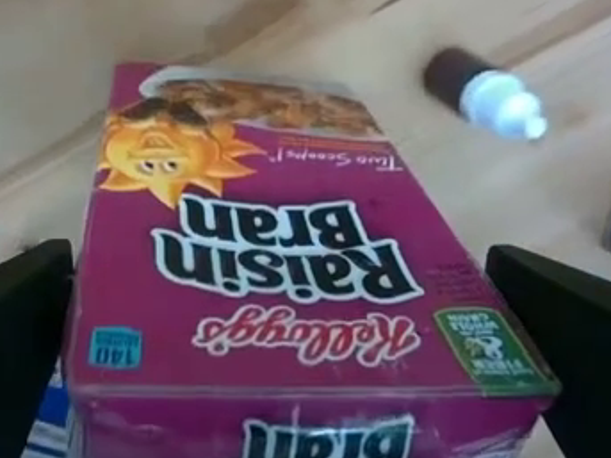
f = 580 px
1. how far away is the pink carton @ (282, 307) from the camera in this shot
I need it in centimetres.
8.3
